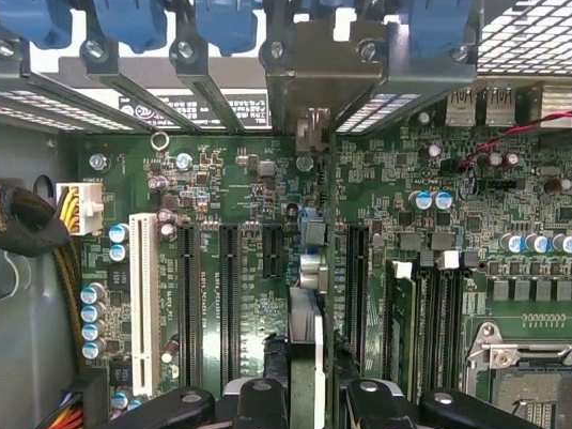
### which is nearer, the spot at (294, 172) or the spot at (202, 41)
The spot at (202, 41) is nearer the lens.

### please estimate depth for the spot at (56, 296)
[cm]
Maybe 19.5 centimeters.

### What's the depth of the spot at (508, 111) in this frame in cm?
About 18.8 centimeters from the camera.

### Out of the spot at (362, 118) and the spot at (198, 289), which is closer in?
The spot at (362, 118).

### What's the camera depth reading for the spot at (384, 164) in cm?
20.4 centimeters, roughly.

